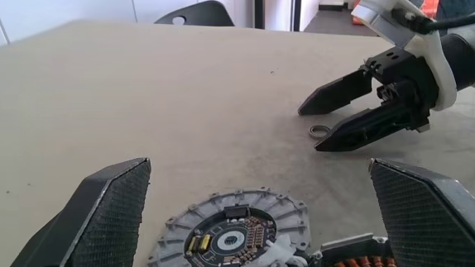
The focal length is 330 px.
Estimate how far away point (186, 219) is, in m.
0.20
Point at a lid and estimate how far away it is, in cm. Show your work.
Position in the image: (203, 264)
Edge pixels: (149, 261), (310, 235)
Size in the image = √((310 − 149)² + (261 − 235)²) = 163 px
Actual size ≈ 8.7 cm
Distance = focal length × actual size / size in the image = 330 × 8.7 / 163 = 17.6 cm
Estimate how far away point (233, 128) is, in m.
0.32
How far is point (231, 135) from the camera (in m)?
0.30
